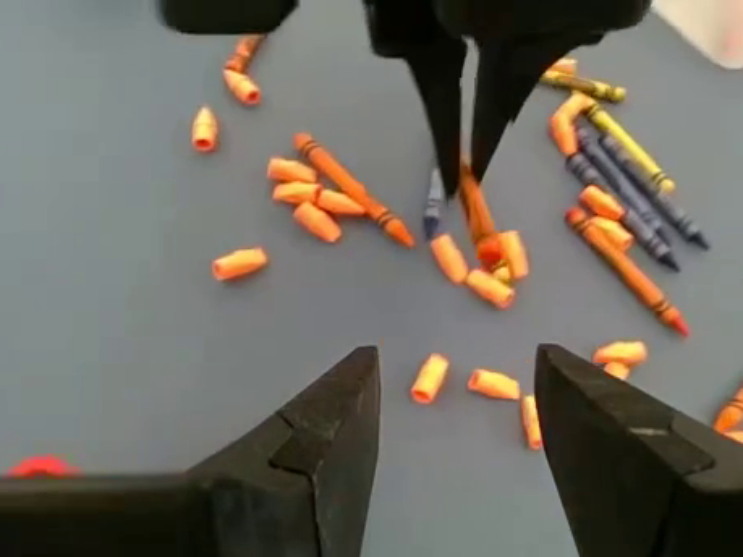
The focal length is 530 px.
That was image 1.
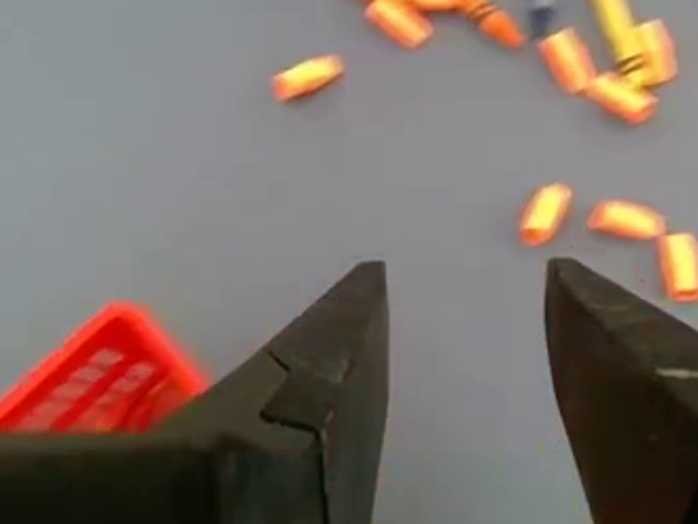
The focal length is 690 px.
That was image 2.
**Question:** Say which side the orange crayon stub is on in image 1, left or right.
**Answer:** left

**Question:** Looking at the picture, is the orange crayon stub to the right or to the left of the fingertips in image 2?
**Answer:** right

